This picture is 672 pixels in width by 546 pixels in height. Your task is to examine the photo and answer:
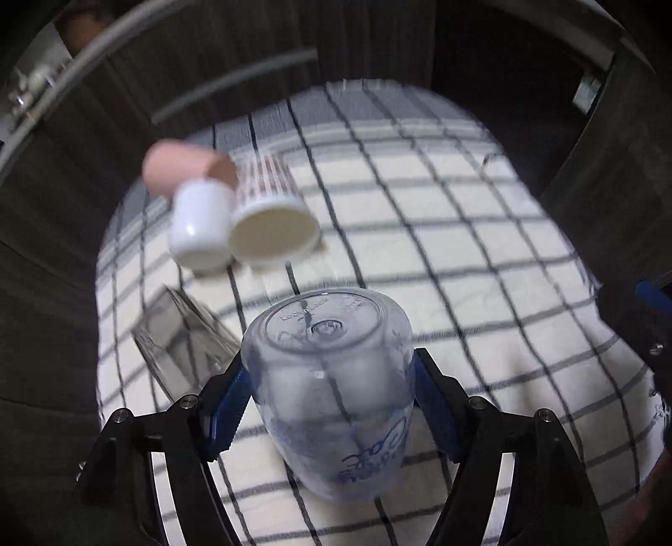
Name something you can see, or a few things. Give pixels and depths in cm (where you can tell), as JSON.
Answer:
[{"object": "square glass", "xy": [181, 340]}, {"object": "checked cloth", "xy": [462, 235], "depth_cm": 21.4}]

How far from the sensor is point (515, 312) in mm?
181

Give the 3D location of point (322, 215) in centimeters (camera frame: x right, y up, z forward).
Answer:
(-1.0, 6.7, 24.1)

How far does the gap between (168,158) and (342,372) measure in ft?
0.952

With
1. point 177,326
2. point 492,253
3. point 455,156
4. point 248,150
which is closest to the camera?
point 177,326

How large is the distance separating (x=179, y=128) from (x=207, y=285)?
0.806m

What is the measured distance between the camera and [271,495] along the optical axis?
0.153 metres

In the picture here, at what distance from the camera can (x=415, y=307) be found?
0.199 metres

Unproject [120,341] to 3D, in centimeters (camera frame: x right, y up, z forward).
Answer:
(-25.1, -6.6, 22.2)

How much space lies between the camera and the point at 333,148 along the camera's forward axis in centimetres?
27.3

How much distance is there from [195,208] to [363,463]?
0.712ft

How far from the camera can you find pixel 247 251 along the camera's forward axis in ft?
0.666

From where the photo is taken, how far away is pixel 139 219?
0.287m

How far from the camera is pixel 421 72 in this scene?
26.15 inches

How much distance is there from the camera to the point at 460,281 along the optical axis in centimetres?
20.0

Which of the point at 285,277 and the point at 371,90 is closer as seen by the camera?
the point at 285,277

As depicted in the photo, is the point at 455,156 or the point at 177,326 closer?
the point at 177,326

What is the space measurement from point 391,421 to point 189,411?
0.072m
